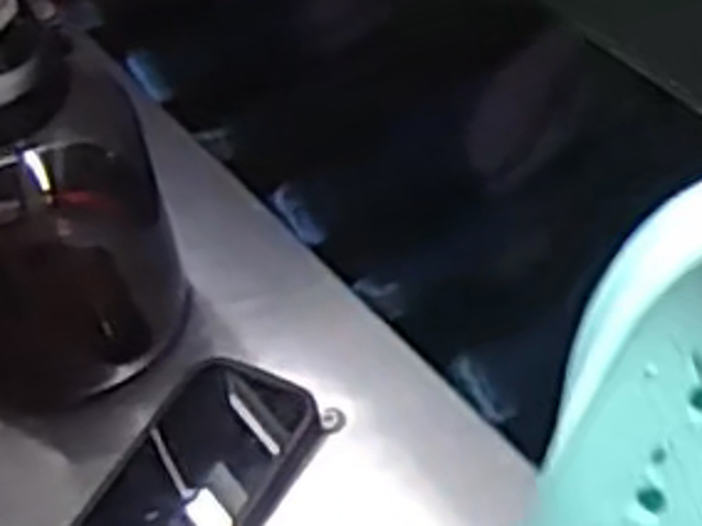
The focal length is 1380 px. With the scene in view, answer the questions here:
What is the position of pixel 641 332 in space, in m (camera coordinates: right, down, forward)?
(0.053, 0.013, 0.250)

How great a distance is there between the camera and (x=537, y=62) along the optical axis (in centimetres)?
91.4

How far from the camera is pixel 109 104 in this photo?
0.73 metres

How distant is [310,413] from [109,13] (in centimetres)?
47.5

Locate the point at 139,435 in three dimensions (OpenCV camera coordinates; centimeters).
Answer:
(-11.1, 9.1, 76.1)

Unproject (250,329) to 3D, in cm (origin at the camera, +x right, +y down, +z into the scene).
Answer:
(-5.6, 3.8, 80.2)

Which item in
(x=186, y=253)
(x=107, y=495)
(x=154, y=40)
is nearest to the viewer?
(x=107, y=495)

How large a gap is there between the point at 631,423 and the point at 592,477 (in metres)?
0.01

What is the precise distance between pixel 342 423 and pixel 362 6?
39.5cm

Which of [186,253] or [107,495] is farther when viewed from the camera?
[186,253]

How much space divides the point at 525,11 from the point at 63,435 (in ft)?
1.36

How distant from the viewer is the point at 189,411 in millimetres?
762

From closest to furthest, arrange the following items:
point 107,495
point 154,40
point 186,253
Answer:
point 107,495 → point 186,253 → point 154,40

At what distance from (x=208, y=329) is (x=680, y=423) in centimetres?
56.2

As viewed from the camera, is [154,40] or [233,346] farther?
[154,40]

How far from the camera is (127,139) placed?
736 mm

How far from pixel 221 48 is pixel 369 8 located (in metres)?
0.12

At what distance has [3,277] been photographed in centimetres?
77.4

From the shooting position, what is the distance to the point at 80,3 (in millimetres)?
1098

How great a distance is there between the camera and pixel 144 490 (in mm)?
742

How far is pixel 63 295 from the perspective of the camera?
30.32 inches

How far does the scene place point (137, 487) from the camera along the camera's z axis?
2.434 ft
